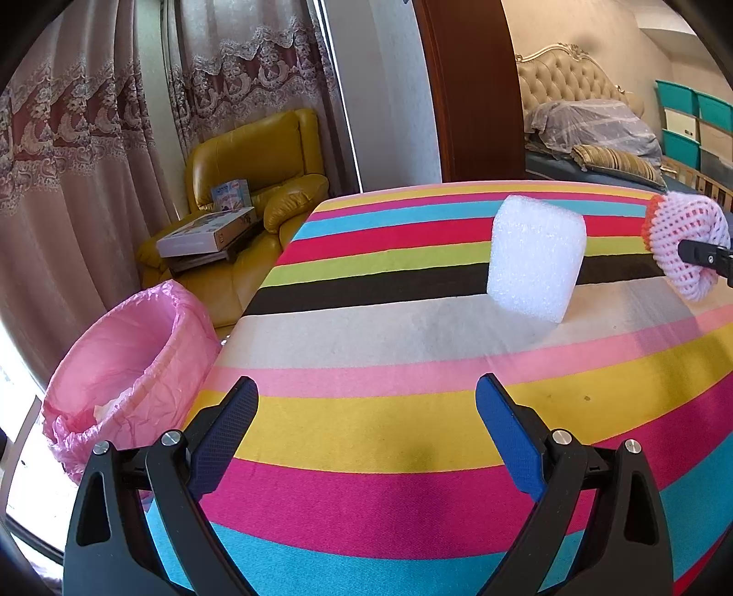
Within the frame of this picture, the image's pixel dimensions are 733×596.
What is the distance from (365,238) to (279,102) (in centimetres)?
159.4

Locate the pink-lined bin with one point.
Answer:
(123, 361)

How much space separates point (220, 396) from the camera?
0.543ft

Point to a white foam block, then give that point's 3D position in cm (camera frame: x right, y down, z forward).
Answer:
[536,256], at (9.8, -2.7, 14.3)

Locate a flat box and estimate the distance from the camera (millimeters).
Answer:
[206, 236], 823 millimeters

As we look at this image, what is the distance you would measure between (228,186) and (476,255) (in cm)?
125.8

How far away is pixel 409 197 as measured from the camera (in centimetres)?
41.5

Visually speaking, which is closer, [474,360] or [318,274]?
[474,360]

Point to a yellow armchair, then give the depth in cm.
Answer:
(257, 155), 123.6 cm

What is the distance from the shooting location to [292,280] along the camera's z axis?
0.899ft

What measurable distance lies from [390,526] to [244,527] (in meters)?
0.070

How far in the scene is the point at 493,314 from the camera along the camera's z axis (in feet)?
0.594

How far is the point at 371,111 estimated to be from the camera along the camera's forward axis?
1.250 m

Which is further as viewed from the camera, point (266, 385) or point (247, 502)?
point (266, 385)

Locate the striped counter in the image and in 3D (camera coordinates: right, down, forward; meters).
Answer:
[412, 431], at (0.022, 0.063, 0.129)

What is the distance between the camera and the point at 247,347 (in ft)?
0.667

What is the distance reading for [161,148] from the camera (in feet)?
3.536

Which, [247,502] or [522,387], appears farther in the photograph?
[522,387]

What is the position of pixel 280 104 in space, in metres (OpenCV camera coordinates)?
(-0.529, -1.189, 1.325)

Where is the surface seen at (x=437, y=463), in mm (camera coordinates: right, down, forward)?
(32, 73, 112)

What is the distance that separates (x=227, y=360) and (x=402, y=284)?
6.00 inches

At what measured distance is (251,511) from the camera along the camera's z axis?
10.1 centimetres
